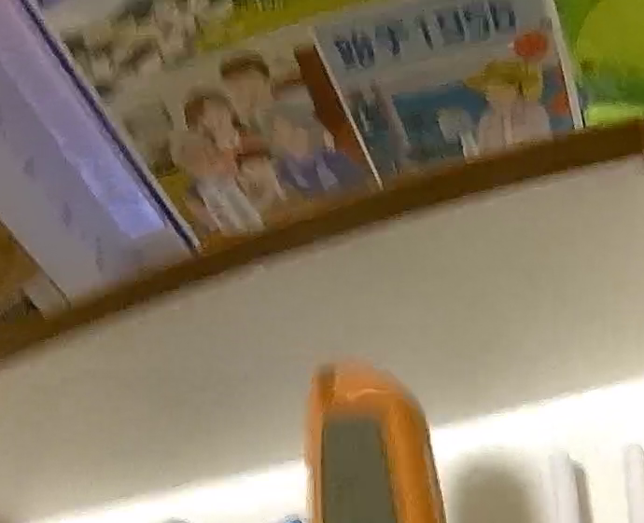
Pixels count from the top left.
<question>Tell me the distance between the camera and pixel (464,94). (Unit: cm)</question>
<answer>Pixel (464,94) lies at roughly 29.6 cm from the camera.</answer>
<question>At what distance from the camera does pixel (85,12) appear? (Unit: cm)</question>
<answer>Along the camera's viewing axis, pixel (85,12) is 29.0 cm out.</answer>
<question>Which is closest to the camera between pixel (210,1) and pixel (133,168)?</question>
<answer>Of pixel (210,1) and pixel (133,168), the shallower in depth is pixel (210,1).</answer>
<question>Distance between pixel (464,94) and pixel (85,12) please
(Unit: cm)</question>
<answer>In the real scene, pixel (464,94) and pixel (85,12) are separated by 17.1 cm, point to point.</answer>
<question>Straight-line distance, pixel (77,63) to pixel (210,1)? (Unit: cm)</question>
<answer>Taking depth into account, pixel (77,63) and pixel (210,1) are 7.4 cm apart.</answer>
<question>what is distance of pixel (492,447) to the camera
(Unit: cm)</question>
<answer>Relative to the camera, pixel (492,447) sits at a depth of 24.9 cm.</answer>
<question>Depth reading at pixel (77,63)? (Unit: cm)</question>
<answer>The distance between the camera and pixel (77,63) comes out to 31.0 cm.</answer>
